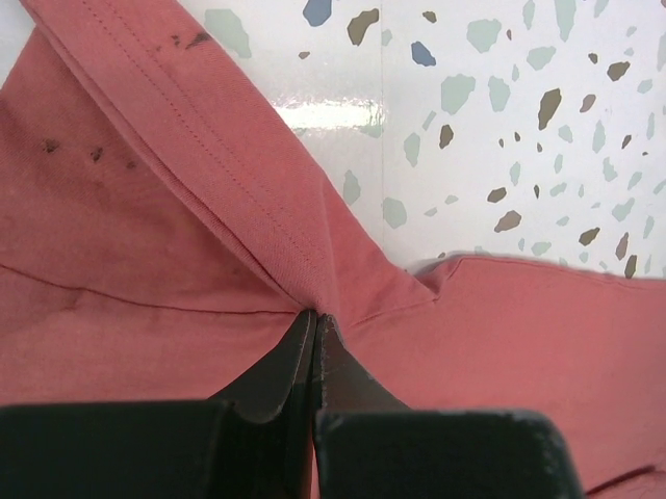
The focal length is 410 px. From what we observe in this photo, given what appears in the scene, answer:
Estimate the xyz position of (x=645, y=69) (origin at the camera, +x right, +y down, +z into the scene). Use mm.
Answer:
(198, -119, 259)

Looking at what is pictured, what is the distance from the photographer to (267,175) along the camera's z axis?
0.552 feet

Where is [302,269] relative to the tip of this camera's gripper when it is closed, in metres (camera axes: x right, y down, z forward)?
(-0.007, -0.018, 0.016)

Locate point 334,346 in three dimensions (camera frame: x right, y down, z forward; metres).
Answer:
(-0.001, 0.025, 0.106)

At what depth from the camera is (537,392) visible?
1.001ft

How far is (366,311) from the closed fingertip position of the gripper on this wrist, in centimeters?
7.9

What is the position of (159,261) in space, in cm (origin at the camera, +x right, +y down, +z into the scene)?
(-8.0, 0.4, 18.0)

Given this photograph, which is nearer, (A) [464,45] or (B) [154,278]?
(B) [154,278]

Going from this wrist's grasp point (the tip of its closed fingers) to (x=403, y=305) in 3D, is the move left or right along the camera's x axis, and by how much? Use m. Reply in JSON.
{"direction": "right", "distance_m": 0.044}

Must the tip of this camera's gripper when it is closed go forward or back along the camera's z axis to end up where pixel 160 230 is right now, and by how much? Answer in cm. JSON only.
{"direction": "forward", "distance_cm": 2.7}

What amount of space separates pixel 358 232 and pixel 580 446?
0.982 feet

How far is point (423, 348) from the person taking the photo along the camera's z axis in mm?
248

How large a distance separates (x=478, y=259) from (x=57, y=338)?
0.220 metres

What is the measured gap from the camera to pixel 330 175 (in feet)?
0.655

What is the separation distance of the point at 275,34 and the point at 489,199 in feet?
0.486

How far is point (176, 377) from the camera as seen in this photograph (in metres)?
0.194

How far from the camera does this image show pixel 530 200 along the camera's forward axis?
25.2cm

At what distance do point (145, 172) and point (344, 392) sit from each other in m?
0.133

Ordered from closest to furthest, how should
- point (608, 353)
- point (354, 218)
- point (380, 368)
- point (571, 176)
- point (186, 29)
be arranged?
point (186, 29) → point (354, 218) → point (380, 368) → point (571, 176) → point (608, 353)

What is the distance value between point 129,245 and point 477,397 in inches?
9.37

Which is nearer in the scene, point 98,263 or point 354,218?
point 98,263

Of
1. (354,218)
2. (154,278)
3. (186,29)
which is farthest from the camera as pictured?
(354,218)

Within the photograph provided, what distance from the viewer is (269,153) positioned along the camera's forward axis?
170 millimetres

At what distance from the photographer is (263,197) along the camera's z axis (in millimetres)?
167

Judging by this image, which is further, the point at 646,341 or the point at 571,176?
the point at 646,341

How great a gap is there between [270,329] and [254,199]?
0.236 ft

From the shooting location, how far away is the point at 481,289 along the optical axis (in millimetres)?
255
